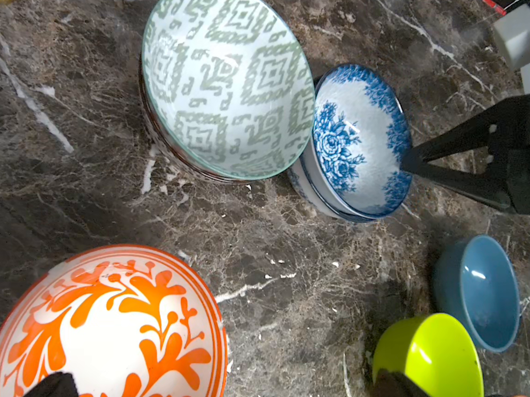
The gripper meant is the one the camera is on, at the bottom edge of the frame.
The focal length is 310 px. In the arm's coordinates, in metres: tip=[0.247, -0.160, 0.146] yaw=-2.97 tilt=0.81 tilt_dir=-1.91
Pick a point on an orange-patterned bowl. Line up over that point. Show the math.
Orange-patterned bowl: at (117, 319)
Where the gripper would land: (139, 334)
Gap right in the picture ≈ -0.014 m
Gap up in the picture ≈ 0.008 m
Picture right, in the arm's axes = (cos(yaw), sin(yaw)) = (cos(-2.97), sin(-2.97)) = (-0.985, -0.171)
Picture up, in the arm's axes = (-sin(yaw), cos(yaw)) = (0.171, -0.985)
Move = gap right · picture right + gap up · picture up = -0.014 · (-0.985, -0.171) + 0.008 · (0.171, -0.985) = (0.015, -0.005) m
New position = tip + move = (0.247, -0.160) + (0.015, -0.005) = (0.262, -0.165) m
Distance to move = √(0.015² + (-0.005)²) = 0.016 m
Lined up to begin with (within 0.02 m)? 0.016 < 0.02, so yes
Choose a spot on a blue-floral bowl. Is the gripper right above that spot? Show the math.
Blue-floral bowl: at (360, 146)
Where the gripper would land: (139, 334)
Gap right in the picture ≈ 0.185 m
Gap up in the picture ≈ 0.143 m
Picture right, in the arm's axes = (cos(yaw), sin(yaw)) = (cos(-2.97), sin(-2.97)) = (-0.985, -0.171)
Picture up, in the arm's axes = (-sin(yaw), cos(yaw)) = (0.171, -0.985)
Move = gap right · picture right + gap up · picture up = 0.185 · (-0.985, -0.171) + 0.143 · (0.171, -0.985) = (-0.158, -0.172) m
New position = tip + move = (0.247, -0.160) + (-0.158, -0.172) = (0.089, -0.332) m
Distance to move = √((-0.158)² + (-0.172)²) = 0.234 m
Lined up (within 0.02 m)? 0.234 ≥ 0.02, so no
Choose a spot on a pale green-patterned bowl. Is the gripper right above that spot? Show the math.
Pale green-patterned bowl: at (228, 77)
Where the gripper would land: (139, 334)
Gap right in the picture ≈ 0.051 m
Gap up in the picture ≈ 0.171 m
Picture right, in the arm's axes = (cos(yaw), sin(yaw)) = (cos(-2.97), sin(-2.97)) = (-0.985, -0.171)
Picture up, in the arm's axes = (-sin(yaw), cos(yaw)) = (0.171, -0.985)
Move = gap right · picture right + gap up · picture up = 0.051 · (-0.985, -0.171) + 0.171 · (0.171, -0.985) = (-0.021, -0.177) m
New position = tip + move = (0.247, -0.160) + (-0.021, -0.177) = (0.226, -0.337) m
Distance to move = √((-0.021)² + (-0.177)²) = 0.178 m
Lined up (within 0.02 m)? 0.178 ≥ 0.02, so no
